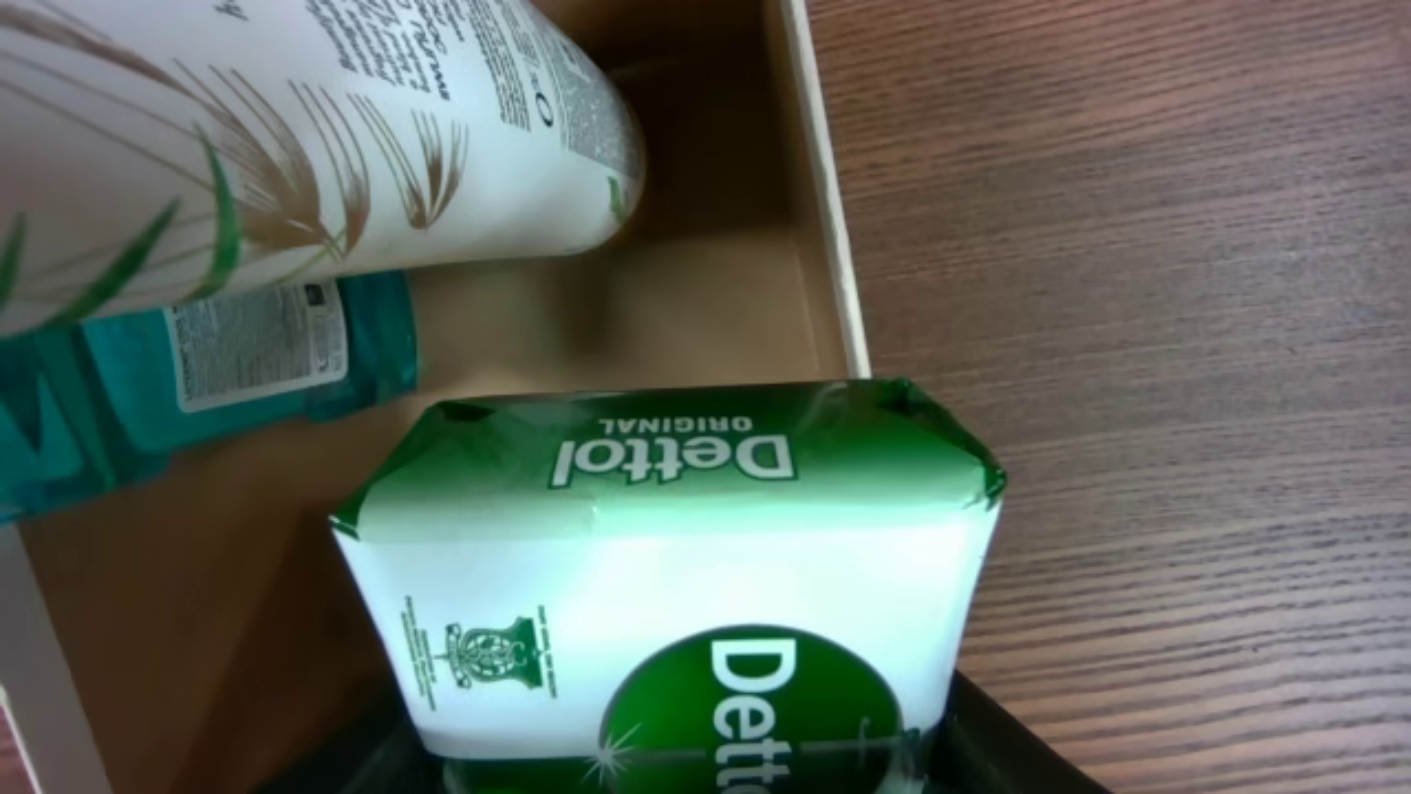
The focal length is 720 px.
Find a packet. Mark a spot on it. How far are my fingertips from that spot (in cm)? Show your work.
Where the fingertips would meet: pixel (697, 657), depth ≈ 9.5 cm
Packet: pixel (664, 565), depth ≈ 5.9 cm
Forward = object depth - fingertip depth = 5.9 - 9.5 = -3.6 cm
Right of the fingertips ≈ -0.3 cm
Down from the fingertips ≈ -2.1 cm
Distance = √(forward² + right² + down²) = √((-3.6)² + (-0.3)² + (-2.1)²) = 4.2 cm
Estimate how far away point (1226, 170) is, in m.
0.202
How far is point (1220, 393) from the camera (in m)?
0.212
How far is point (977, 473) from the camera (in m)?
0.060
